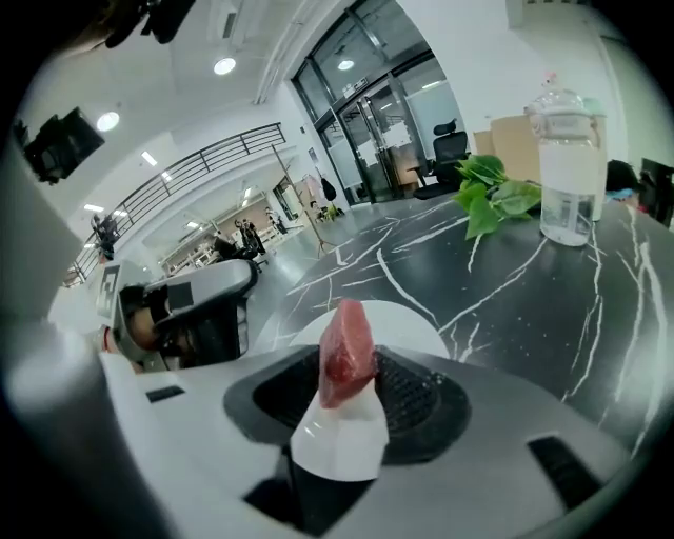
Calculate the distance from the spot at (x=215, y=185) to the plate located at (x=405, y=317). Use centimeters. Looks like 528.9 cm.
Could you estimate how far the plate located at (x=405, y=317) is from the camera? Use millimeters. It's about 138 mm away.
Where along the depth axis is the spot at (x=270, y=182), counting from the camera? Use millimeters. Its depth is about 4788 mm.
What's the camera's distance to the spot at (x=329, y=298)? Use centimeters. 23.2 cm or so.
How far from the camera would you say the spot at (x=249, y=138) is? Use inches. It's roughly 140.2 in from the lens.
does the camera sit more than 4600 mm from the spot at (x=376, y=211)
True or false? false
